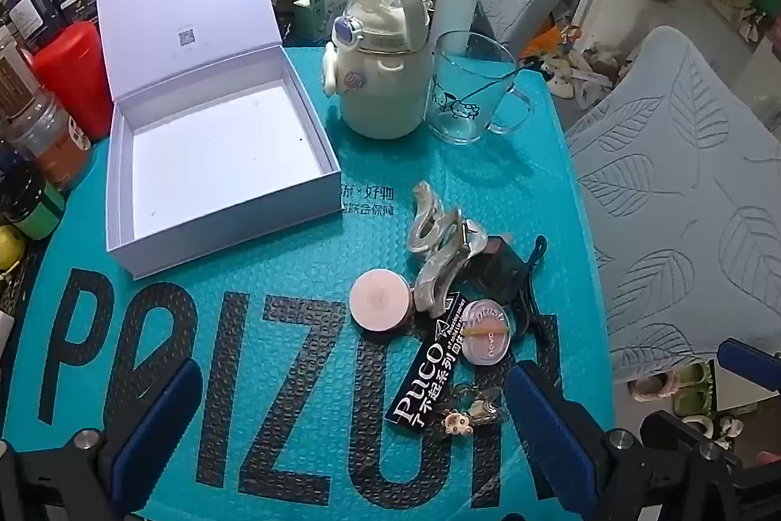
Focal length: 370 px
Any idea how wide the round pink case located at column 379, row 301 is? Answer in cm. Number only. 5.2
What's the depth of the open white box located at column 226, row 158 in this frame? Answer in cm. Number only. 38.6
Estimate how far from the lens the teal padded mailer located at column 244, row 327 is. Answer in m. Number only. 0.308
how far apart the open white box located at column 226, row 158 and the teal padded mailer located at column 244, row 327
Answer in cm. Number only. 19.2
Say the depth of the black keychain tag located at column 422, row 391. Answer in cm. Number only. 26.3
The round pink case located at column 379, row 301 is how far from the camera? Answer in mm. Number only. 291
